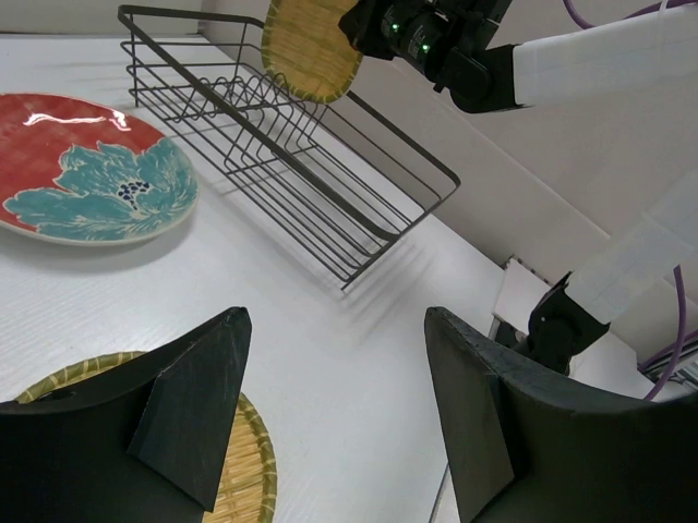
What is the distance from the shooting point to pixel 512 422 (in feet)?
0.232

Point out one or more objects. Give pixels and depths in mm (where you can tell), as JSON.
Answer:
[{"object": "red plate", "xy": [93, 169], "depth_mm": 423}, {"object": "rack", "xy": [359, 208]}]

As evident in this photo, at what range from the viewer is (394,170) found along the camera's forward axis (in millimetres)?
781

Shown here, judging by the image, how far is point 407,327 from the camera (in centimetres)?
50.2

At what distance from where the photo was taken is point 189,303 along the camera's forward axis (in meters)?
0.383

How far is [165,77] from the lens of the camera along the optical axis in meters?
0.615

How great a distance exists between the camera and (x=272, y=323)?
41.2 cm

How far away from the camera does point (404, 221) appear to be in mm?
664

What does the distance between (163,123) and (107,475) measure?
560 mm

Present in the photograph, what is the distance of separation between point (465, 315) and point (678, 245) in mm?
257

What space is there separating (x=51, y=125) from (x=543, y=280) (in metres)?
0.737

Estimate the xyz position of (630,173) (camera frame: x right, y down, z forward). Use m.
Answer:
(0.411, -0.139, 0.623)

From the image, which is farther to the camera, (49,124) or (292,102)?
(292,102)

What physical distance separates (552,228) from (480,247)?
126 mm

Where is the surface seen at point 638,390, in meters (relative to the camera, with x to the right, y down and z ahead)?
(0.441, 0.189, 0.649)

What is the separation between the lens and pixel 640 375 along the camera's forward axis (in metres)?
0.684

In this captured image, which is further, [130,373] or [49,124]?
[49,124]

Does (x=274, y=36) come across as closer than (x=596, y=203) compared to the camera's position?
Yes
